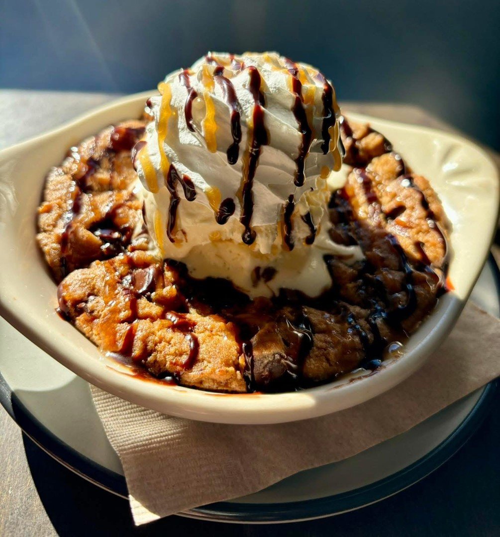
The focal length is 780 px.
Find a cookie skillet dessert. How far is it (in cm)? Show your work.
Pixel: (244, 234)
Edges: (41, 215), (447, 253)
Apparent size = √((447 − 41)² + (253 − 215)²) = 408 px
Actual size ≈ 14.5 cm
Depth = focal length × actual size / apparent size = 780 × 14.5 / 408 = 27.7 cm
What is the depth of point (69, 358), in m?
0.245
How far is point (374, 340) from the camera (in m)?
0.264
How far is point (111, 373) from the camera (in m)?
0.245
